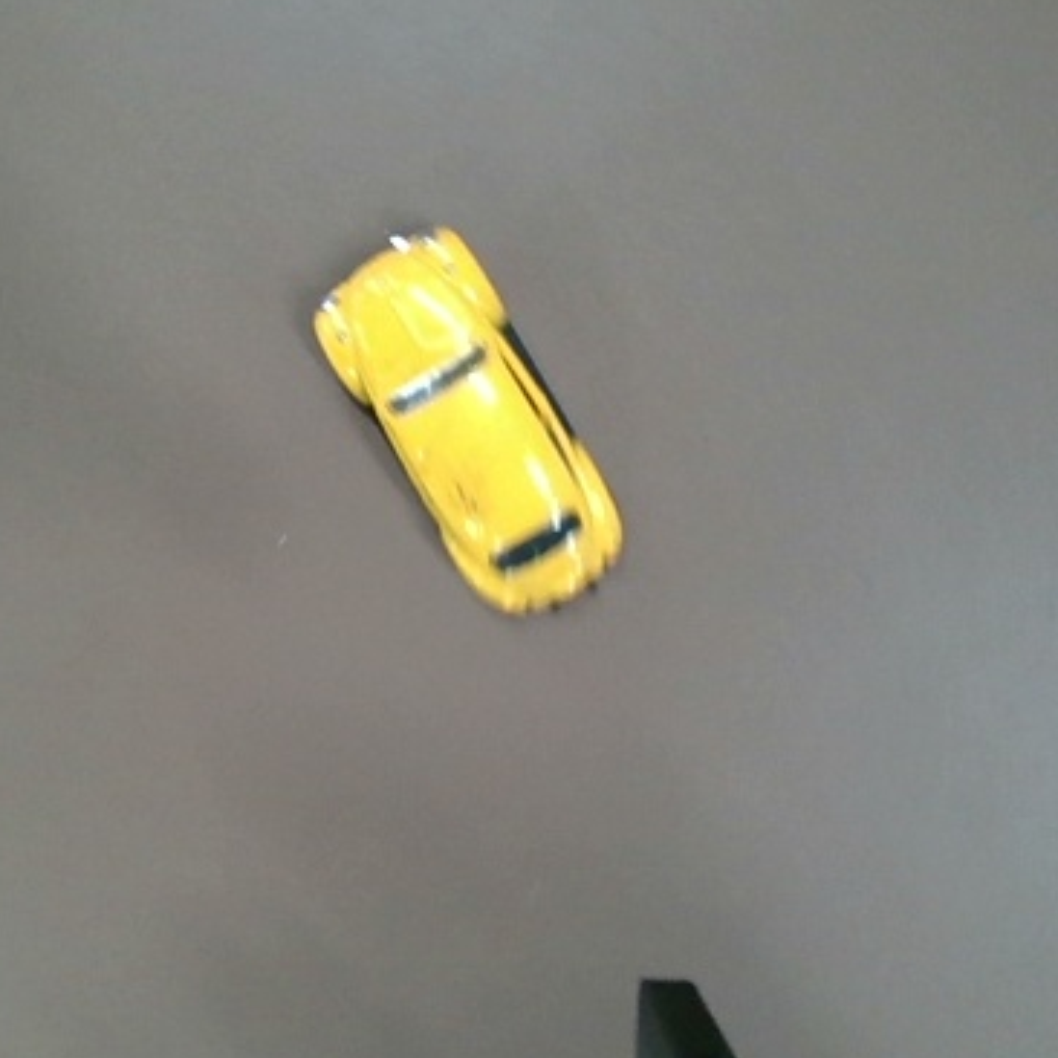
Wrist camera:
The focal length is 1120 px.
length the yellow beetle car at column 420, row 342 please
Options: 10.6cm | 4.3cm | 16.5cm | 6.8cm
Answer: 10.6cm
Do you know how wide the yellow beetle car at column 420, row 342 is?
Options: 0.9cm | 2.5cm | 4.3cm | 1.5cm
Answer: 4.3cm
